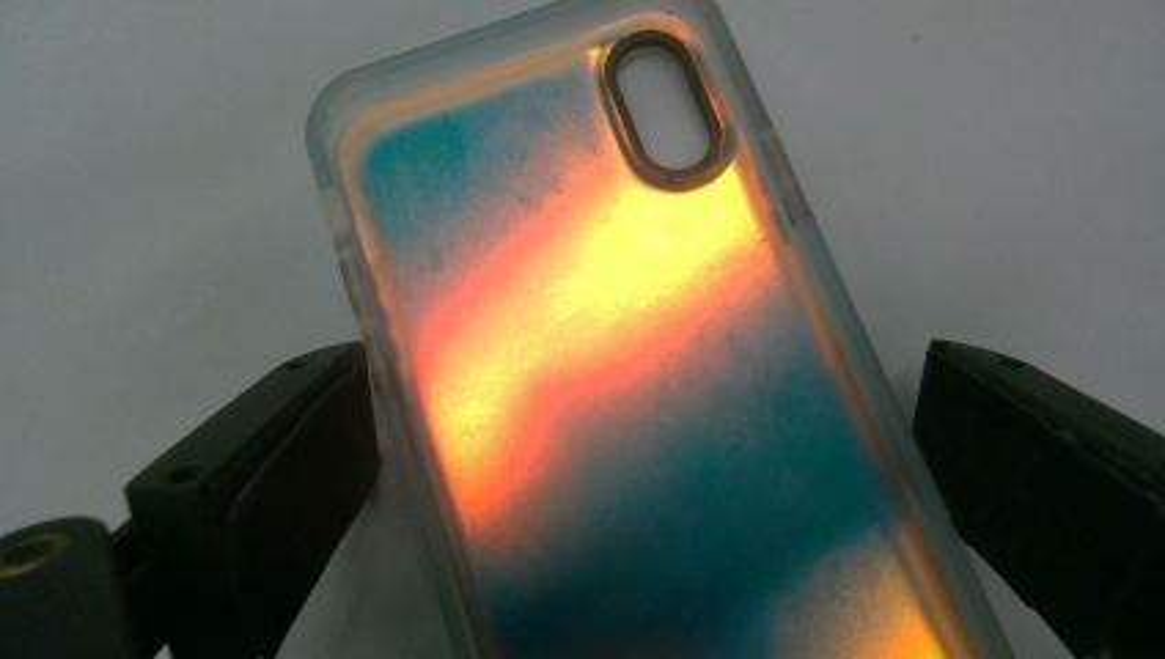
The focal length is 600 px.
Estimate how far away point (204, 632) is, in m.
0.059
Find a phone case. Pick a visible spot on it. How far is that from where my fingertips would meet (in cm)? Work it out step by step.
Where the fingertips would meet: pixel (637, 364), depth ≈ 11.2 cm
Phone case: pixel (652, 446), depth ≈ 9.4 cm
Forward = object depth − fingertip depth = 9.4 − 11.2 = -1.8 cm
Right of the fingertips ≈ 0.1 cm
Down from the fingertips ≈ 1.2 cm
Distance = √(forward² + right² + down²) = √((-1.8)² + 0.1² + 1.2²) = 2.2 cm
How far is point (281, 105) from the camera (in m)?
0.109
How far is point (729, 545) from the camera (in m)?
0.087
